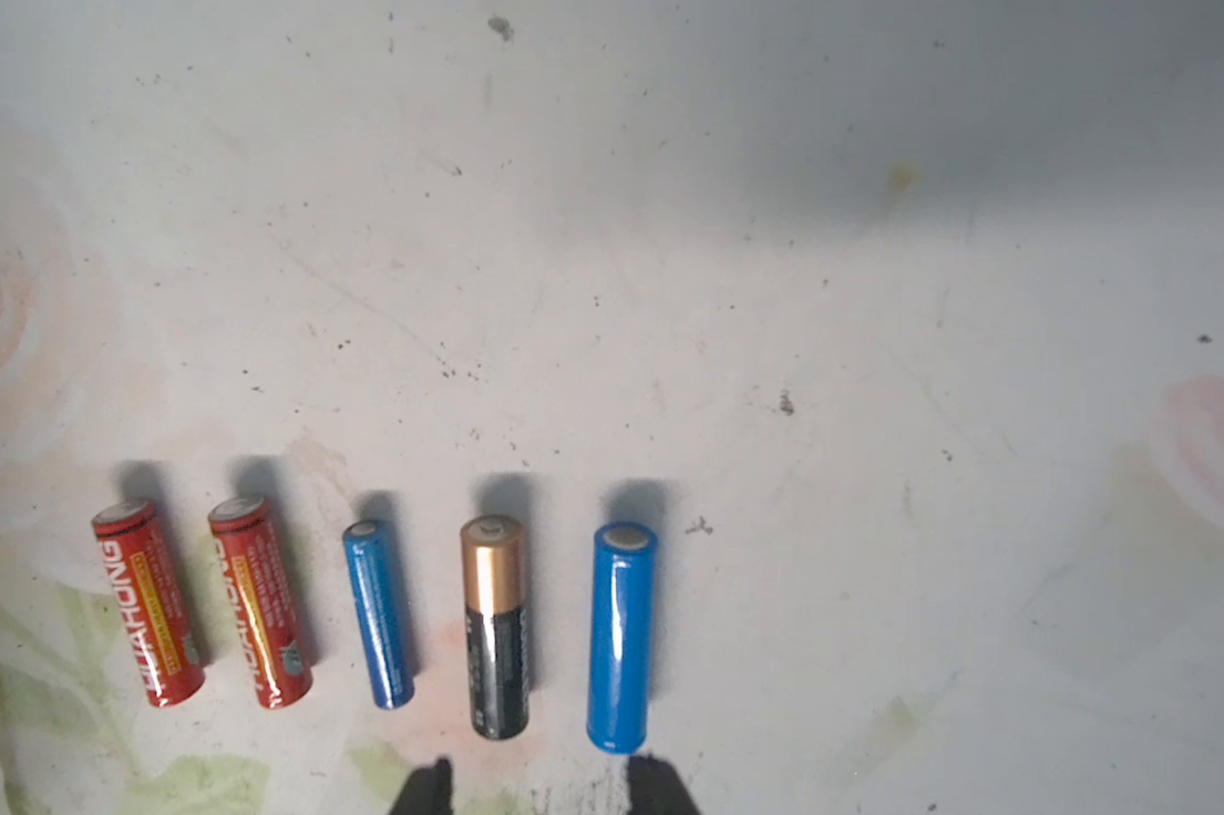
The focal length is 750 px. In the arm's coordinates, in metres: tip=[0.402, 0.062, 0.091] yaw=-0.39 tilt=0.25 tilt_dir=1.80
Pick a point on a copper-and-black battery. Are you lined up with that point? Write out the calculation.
Copper-and-black battery: pixel (493, 540)
Spot straight below the gripper: (569, 505)
Gap right in the image ~ -0.016 m
Gap up in the image ~ -0.003 m
Image right, in the arm's axes = (cos(yaw), sin(yaw)) = (cos(-0.39), sin(-0.39)) = (0.925, -0.380)
Image up, in the arm's axes = (-sin(yaw), cos(yaw)) = (0.380, 0.925)
Move = gap right * image right + gap up * image up = -0.016 * (0.925, -0.380) + (-0.003) * (0.380, 0.925) = (-0.016, 0.003) m
Goal = tip + move = (0.402, 0.062) + (-0.016, 0.003) = (0.386, 0.065) m
Length of the move = sqrt((-0.016)**2 + 0.003**2) = 0.016 m
Lined up (within 0.02 m)? 0.016 < 0.02, so yes
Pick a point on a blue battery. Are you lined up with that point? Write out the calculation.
Blue battery: pixel (626, 549)
Spot straight below the gripper: (569, 505)
Gap right in the image ~ 0.012 m
Gap up in the image ~ -0.004 m
Image right, in the arm's axes = (cos(yaw), sin(yaw)) = (cos(-0.39), sin(-0.39)) = (0.925, -0.380)
Image up, in the arm's axes = (-sin(yaw), cos(yaw)) = (0.380, 0.925)
Move = gap right * image right + gap up * image up = 0.012 * (0.925, -0.380) + (-0.004) * (0.380, 0.925) = (0.010, -0.008) m
Goal = tip + move = (0.402, 0.062) + (0.010, -0.008) = (0.412, 0.054) m
Length of the move = sqrt(0.010**2 + (-0.008)**2) = 0.013 m
Lined up (within 0.02 m)? 0.013 < 0.02, so yes
